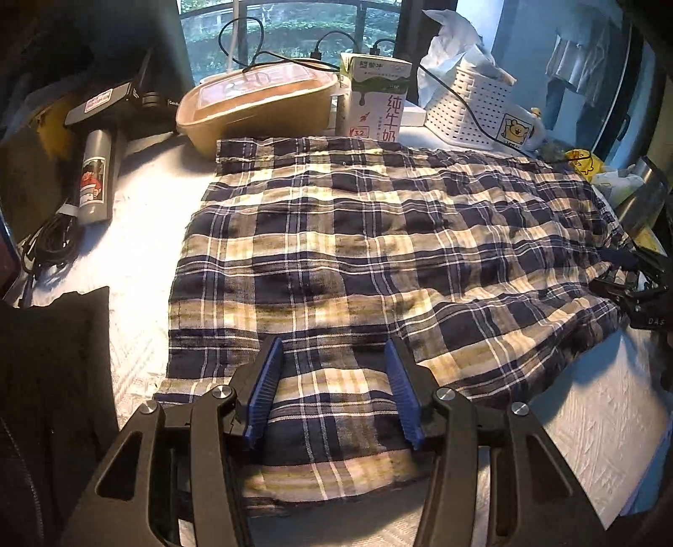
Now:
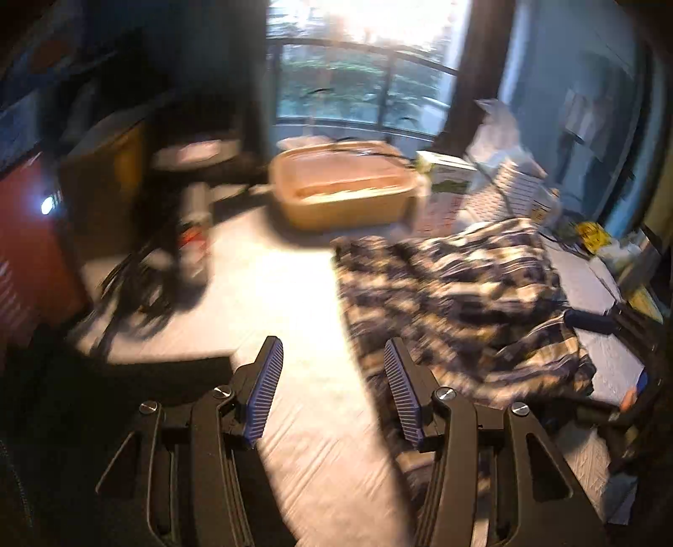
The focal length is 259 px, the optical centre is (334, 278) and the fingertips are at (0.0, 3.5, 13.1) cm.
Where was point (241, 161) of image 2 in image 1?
[143, 101]
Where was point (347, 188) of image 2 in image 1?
[249, 100]
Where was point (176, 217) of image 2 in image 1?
[81, 167]
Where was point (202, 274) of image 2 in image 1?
[95, 213]
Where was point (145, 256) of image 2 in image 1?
[59, 209]
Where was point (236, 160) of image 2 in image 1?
[133, 99]
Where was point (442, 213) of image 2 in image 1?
[378, 118]
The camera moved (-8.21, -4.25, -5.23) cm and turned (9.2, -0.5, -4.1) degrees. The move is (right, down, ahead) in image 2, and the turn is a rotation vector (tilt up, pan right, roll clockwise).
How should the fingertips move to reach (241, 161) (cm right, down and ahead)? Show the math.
Match in image 1: (143, 101)
Lens distortion: too large to triangulate
Depth by eye ≈ 23.7 cm
Right of the camera ≈ -9.7 cm
Down from the camera ≈ -12.2 cm
From the fingertips = (right, down, depth) − fingertips = (-9.7, -12.2, 23.7) − (0.0, 3.5, 13.1) = (-9.7, -15.7, 10.6) cm
Is that point where the fingertips would close? no
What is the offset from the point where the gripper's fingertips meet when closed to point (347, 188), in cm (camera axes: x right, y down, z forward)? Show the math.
Match in image 1: (249, 100)
Lens distortion: too large to triangulate
Depth by eye ≈ 27.0 cm
Right of the camera ≈ 1.4 cm
Down from the camera ≈ -9.8 cm
From the fingertips = (right, down, depth) − fingertips = (1.4, -9.8, 27.0) − (0.0, 3.5, 13.1) = (1.4, -13.3, 13.9) cm
Is that point where the fingertips would close? no
